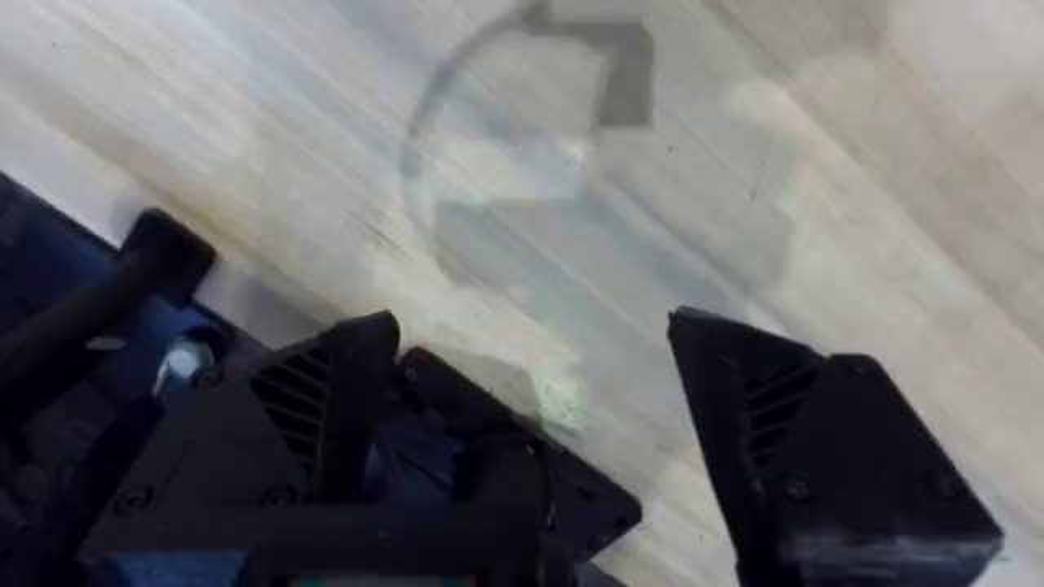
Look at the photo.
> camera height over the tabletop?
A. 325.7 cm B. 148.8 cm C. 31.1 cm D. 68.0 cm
C.
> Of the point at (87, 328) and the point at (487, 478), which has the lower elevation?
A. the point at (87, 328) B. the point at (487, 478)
B.
